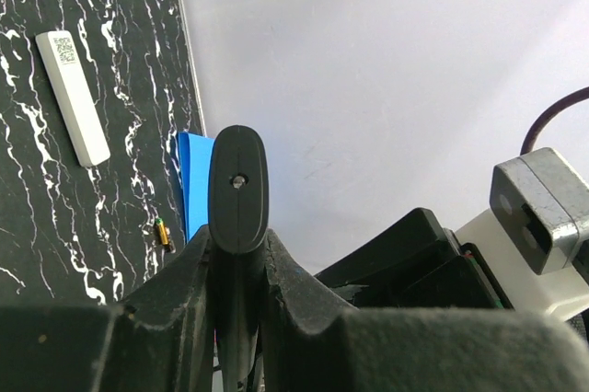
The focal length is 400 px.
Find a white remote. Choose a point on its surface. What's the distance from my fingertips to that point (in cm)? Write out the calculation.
Where the fingertips would meet: at (237, 231), depth ≈ 14.9 cm
White remote: at (54, 41), depth ≈ 41.8 cm
Forward = object depth - fingertip depth = 41.8 - 14.9 = 26.9 cm
Right of the fingertips ≈ -19.8 cm
Down from the fingertips ≈ -16.9 cm
Total distance = √(forward² + right² + down²) = √(26.9² + (-19.8)² + (-16.9)²) = 37.4 cm
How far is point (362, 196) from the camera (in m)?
0.784
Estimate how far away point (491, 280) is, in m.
0.191
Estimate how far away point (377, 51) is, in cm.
71.0
